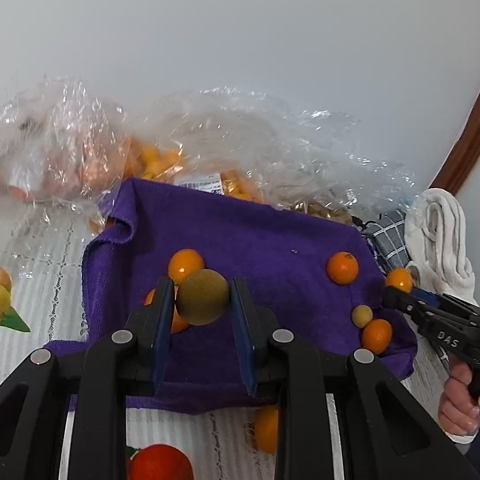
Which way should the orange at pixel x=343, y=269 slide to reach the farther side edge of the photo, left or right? left
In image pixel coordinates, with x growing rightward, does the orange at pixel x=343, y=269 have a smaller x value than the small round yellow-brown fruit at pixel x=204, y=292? no
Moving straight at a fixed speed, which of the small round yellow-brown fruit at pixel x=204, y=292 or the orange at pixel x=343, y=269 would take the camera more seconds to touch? the orange
